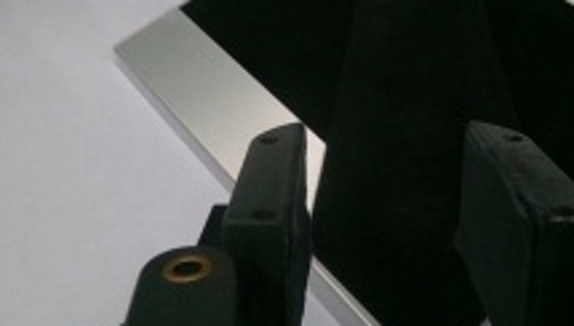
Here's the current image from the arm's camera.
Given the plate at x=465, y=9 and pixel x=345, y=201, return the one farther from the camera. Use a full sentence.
Of the plate at x=465, y=9 and pixel x=345, y=201, the more distant from the viewpoint is the plate at x=465, y=9.
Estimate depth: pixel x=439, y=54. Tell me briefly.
Along the camera's viewing axis, pixel x=439, y=54 is 190 mm out.
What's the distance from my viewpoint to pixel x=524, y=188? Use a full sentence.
In this image, the depth of pixel x=524, y=188 is roughly 75 mm.
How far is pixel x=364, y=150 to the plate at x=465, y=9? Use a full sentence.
Taking depth into account, pixel x=364, y=150 and the plate at x=465, y=9 are 69 mm apart.
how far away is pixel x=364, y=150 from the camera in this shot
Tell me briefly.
The range from the camera to pixel x=364, y=150 is 176 mm.
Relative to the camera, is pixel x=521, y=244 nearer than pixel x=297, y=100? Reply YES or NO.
YES
